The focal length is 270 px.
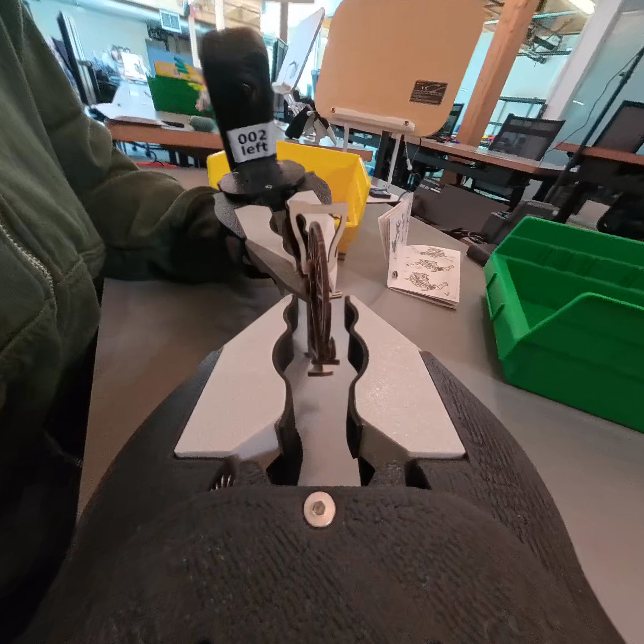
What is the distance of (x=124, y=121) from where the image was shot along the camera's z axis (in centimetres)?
60.0

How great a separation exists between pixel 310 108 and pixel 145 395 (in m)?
0.96

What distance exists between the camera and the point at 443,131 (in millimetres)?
2791

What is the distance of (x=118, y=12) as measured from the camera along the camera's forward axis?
3.88 m

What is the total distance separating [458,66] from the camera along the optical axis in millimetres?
555

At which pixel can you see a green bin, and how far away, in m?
(571,313), 0.185 m

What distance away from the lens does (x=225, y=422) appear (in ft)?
0.23

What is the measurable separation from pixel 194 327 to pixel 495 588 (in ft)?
0.84

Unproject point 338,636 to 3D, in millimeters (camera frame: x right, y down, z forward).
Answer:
(2, 43, 37)

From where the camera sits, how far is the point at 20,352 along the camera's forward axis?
0.13 m

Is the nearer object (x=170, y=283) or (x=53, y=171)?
(x=53, y=171)

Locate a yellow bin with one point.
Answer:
[352, 188]

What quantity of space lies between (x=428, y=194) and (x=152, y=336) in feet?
2.41

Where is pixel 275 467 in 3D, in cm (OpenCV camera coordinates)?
(-2.8, 8.8, 16.4)

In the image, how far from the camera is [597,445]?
0.21 m

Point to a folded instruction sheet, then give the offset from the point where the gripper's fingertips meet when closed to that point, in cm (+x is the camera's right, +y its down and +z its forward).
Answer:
(425,275), offset (14.5, -5.1, 22.4)

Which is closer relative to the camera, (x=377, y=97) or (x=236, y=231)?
(x=236, y=231)

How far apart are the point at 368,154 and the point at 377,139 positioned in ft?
6.07

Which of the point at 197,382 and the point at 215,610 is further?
the point at 197,382

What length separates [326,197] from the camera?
0.688 ft
